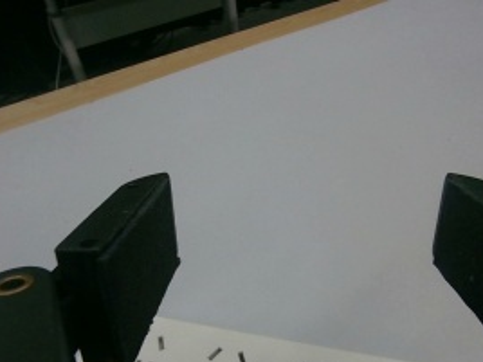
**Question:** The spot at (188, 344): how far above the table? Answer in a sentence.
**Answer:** It's 2.9 centimetres up.

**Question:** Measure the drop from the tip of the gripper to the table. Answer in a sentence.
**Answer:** I'd estimate 14.0 centimetres.

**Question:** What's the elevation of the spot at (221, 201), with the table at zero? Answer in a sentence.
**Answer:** Its height is 0.0 centimetres.

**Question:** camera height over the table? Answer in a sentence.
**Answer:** It's 21.2 centimetres up.

